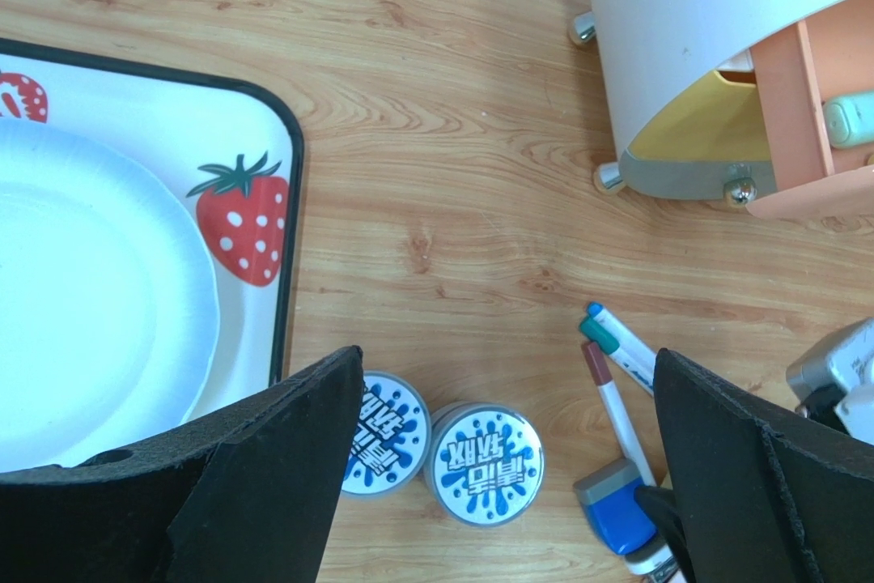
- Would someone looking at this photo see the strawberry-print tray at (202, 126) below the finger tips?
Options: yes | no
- no
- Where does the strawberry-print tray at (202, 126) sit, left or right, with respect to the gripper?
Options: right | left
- left
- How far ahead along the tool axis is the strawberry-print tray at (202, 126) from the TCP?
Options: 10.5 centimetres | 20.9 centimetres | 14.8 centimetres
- 20.9 centimetres
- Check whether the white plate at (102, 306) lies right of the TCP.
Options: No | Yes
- No
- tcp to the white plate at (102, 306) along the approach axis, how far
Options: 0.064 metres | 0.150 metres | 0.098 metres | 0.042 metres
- 0.098 metres
